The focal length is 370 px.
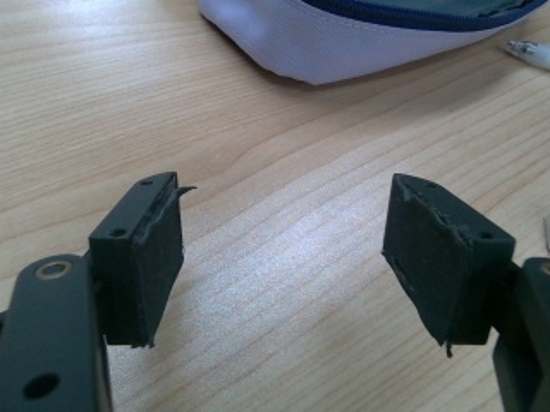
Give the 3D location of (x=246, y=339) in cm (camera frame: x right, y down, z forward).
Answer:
(-0.9, 4.1, 11.3)

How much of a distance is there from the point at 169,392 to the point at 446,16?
0.564ft

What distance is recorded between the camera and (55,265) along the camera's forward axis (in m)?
0.069

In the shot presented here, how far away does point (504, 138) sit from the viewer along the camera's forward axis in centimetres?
18.2

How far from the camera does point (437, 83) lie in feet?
0.650

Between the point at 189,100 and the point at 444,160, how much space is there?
4.56 inches

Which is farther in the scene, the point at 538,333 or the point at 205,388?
the point at 205,388

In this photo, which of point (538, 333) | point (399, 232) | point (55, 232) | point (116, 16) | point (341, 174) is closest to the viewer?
point (538, 333)

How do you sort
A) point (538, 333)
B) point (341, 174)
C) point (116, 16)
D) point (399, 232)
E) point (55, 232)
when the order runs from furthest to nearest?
1. point (116, 16)
2. point (341, 174)
3. point (55, 232)
4. point (399, 232)
5. point (538, 333)

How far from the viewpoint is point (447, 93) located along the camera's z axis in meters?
0.195

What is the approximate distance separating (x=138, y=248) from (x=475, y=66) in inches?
8.54

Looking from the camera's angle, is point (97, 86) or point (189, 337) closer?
point (189, 337)

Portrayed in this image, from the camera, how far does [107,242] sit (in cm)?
6.9

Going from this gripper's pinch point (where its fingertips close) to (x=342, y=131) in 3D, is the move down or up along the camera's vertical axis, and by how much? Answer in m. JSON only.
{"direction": "up", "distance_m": 0.029}

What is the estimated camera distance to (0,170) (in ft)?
0.428

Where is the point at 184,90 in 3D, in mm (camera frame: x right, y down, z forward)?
(-41, -52, 167)

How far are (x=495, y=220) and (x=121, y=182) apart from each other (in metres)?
0.148

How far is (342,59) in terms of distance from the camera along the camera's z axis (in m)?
0.157

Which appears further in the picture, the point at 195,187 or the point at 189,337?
the point at 195,187

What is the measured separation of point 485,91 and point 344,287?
14.5 centimetres

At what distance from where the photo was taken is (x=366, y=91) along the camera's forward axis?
18.5cm

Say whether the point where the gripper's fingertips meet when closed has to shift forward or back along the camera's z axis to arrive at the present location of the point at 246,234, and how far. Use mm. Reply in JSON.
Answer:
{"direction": "forward", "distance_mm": 24}

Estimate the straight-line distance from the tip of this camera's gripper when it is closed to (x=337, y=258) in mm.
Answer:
40

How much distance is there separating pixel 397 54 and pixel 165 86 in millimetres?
103

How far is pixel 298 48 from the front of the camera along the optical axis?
15.5 centimetres

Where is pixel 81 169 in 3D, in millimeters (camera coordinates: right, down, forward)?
(-72, -14, 136)

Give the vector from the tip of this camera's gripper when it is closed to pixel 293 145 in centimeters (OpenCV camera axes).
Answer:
(0.7, -2.1, 5.1)
